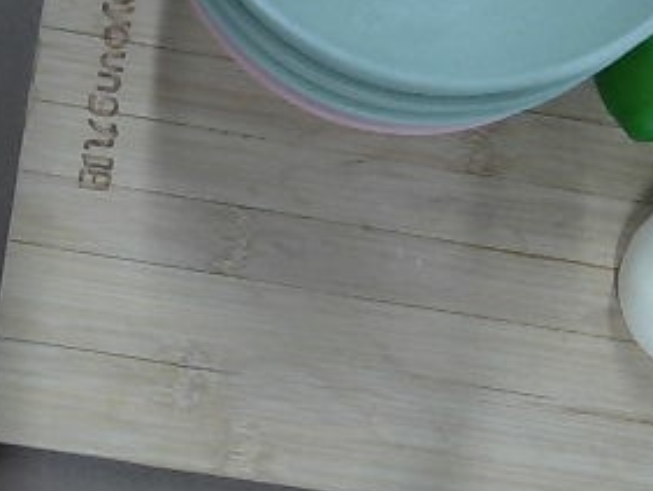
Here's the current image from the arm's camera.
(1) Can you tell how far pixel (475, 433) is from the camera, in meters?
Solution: 0.35 m.
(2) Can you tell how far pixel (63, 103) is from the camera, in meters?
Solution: 0.33 m.
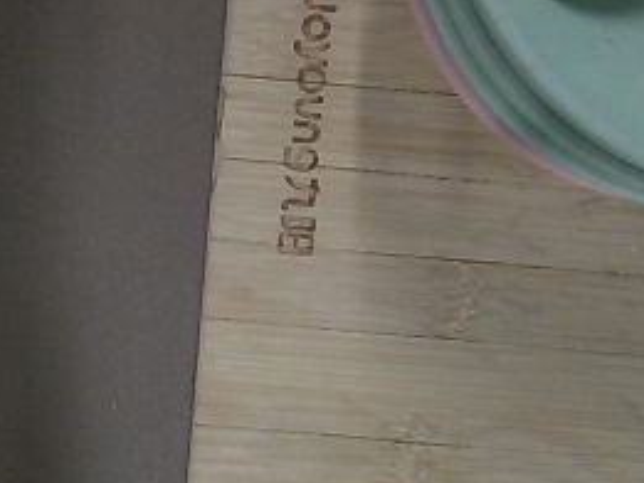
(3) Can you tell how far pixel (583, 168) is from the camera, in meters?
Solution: 0.23 m.
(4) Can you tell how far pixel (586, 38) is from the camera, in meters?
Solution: 0.25 m.
